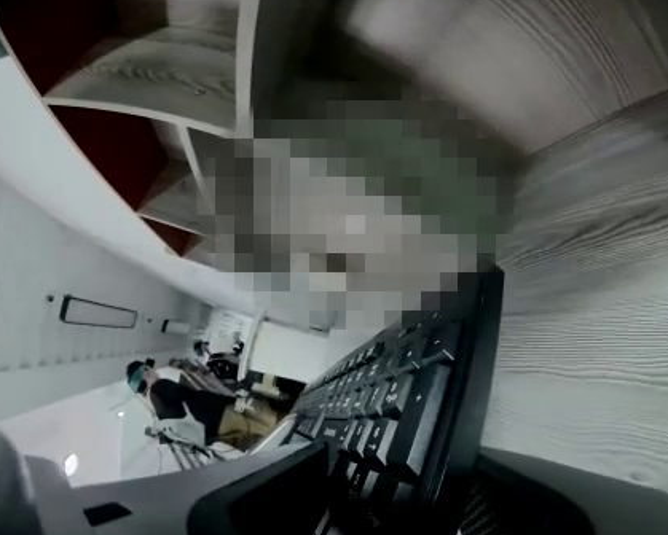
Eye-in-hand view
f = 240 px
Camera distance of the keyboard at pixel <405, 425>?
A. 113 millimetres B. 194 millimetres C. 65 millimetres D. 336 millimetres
C.
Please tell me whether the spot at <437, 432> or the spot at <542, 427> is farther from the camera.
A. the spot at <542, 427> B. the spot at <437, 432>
A.
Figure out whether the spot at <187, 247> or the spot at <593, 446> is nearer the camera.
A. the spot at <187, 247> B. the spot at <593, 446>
B.
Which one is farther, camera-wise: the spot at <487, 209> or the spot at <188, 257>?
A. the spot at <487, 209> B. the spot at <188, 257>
B.
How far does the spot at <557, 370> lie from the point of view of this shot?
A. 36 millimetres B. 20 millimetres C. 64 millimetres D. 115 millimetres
D.
